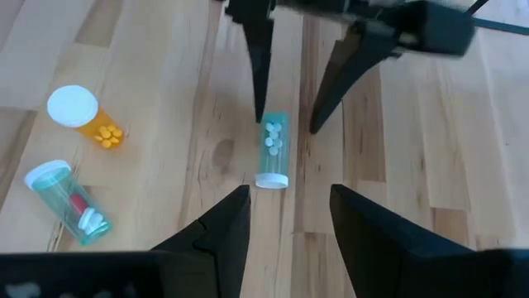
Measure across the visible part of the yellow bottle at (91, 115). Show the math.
True size ≈ 6.3 cm
Edges: (51, 94), (124, 134)
Apparent size = √((124 − 51)² + (134 − 94)²) = 83 px
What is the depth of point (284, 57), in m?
0.28
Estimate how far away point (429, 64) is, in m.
0.30
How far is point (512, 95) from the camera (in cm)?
31.1
